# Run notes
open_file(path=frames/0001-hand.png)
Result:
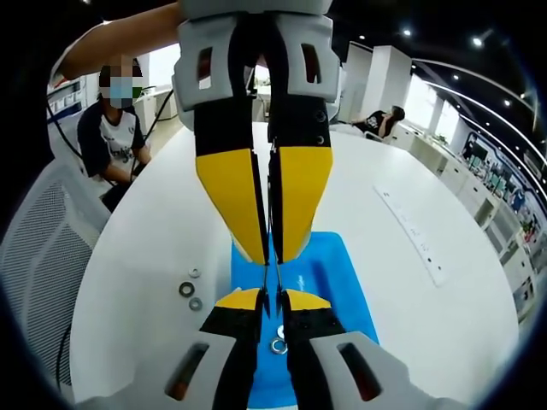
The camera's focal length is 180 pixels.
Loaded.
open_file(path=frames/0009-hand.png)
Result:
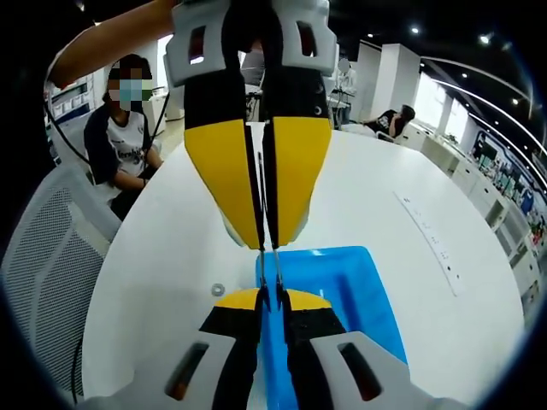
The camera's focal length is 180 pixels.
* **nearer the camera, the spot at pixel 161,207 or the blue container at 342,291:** blue container at 342,291
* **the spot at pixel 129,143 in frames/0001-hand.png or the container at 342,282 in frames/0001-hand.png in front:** container at 342,282 in frames/0001-hand.png
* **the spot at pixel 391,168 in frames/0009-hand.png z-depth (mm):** 484
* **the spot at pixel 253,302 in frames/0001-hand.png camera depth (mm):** 85
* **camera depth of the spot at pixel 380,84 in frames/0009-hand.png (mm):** 2880
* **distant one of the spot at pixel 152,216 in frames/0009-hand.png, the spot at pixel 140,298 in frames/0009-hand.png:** spot at pixel 152,216 in frames/0009-hand.png
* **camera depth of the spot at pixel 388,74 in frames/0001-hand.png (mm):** 2475
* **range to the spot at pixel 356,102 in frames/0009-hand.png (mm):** 3552
